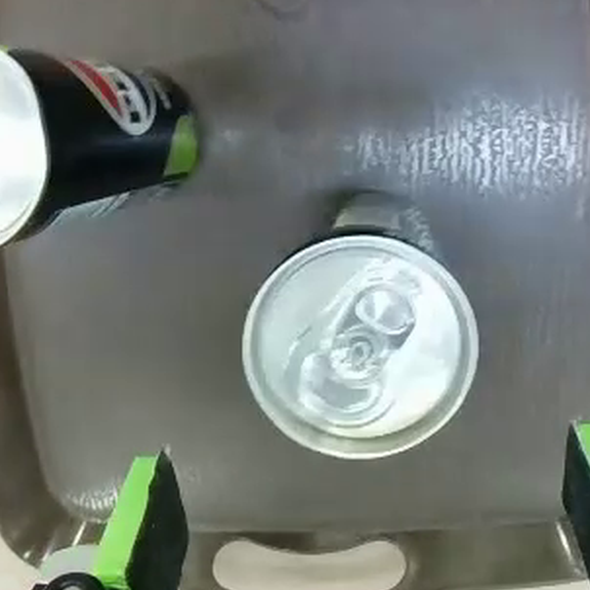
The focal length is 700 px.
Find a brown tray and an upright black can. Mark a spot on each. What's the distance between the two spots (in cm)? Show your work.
Brown tray: at (532, 79), depth: about 25.3 cm
Upright black can: at (360, 342), depth: about 15.2 cm
Offset across the image: about 11.0 cm
Depth offset = 25.3 - 15.2 = 10.1 cm
Total distance = sqrt(offset across the image^2 + depth offset^2) = sqrt(11.0^2 + 10.1^2) = 14.9 cm
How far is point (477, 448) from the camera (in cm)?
28.6
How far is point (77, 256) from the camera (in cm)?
28.1
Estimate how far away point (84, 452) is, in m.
0.301
